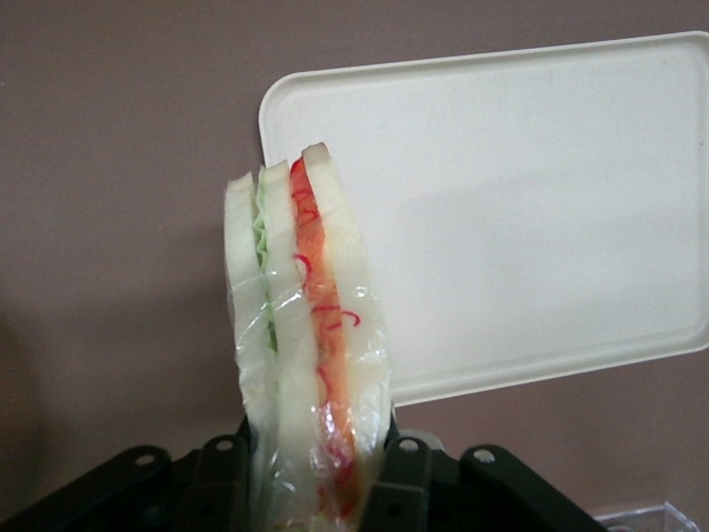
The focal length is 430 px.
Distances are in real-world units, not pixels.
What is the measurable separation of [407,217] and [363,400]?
235 mm

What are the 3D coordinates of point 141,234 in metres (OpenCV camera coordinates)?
(-0.163, -0.028, 0.323)

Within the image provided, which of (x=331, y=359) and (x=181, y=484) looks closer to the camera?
(x=181, y=484)

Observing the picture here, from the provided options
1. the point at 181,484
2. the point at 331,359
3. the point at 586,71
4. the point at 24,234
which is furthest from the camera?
the point at 586,71

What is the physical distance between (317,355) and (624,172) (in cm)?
34.6

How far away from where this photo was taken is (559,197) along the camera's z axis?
35.5 cm

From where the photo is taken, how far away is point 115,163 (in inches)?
12.35

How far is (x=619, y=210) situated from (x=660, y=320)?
0.11 m

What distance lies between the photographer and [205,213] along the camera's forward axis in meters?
0.33

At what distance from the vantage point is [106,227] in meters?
0.32

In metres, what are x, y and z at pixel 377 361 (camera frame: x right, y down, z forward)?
(0.006, 0.027, 0.131)

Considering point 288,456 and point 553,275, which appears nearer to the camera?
point 288,456

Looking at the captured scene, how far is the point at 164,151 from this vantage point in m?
0.32

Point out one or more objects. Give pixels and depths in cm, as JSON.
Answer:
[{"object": "sandwich", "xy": [305, 333], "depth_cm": 13.3}, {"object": "tray", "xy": [520, 212], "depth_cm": 35.3}]

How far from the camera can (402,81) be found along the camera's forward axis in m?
0.33

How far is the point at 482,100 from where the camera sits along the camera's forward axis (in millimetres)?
336

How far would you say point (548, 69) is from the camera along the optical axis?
338 millimetres

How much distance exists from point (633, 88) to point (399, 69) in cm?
19.5
